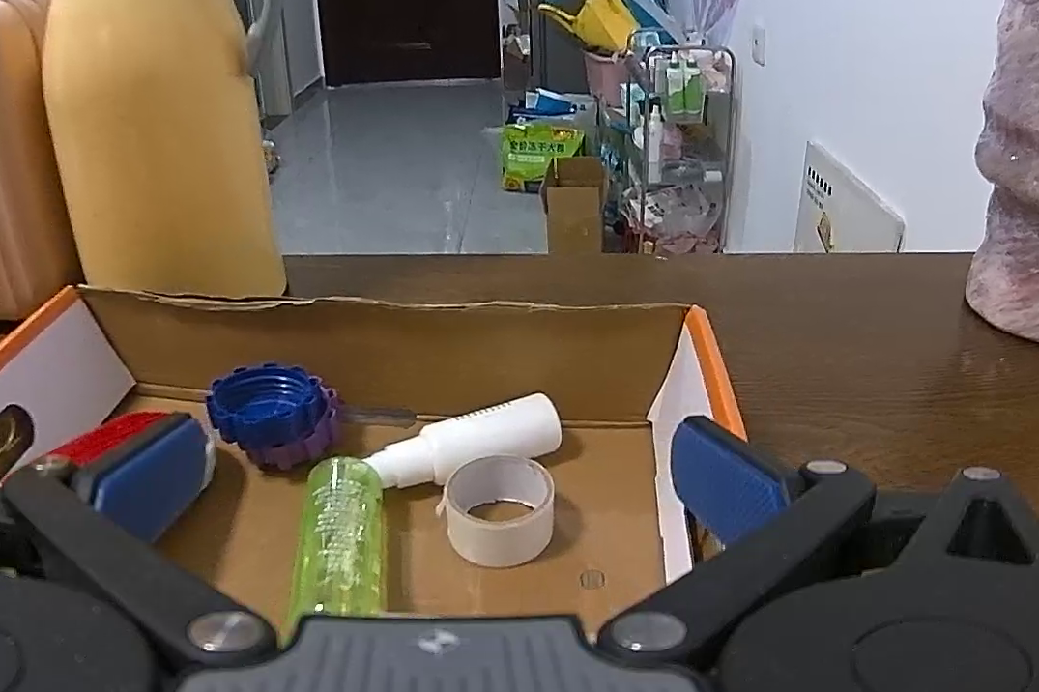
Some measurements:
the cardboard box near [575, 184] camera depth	208.2cm
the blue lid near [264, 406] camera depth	31.9cm
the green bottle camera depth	23.8cm
